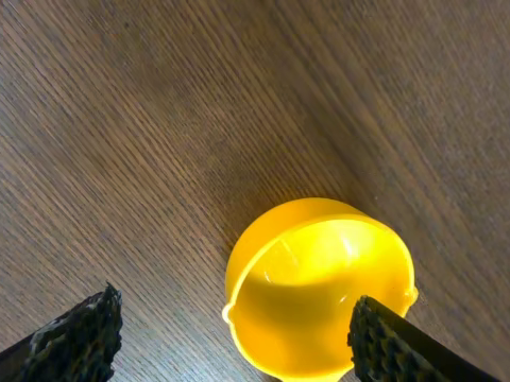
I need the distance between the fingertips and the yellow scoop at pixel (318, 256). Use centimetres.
5.7cm

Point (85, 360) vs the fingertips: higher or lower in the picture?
lower

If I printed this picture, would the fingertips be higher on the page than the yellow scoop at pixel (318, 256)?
no

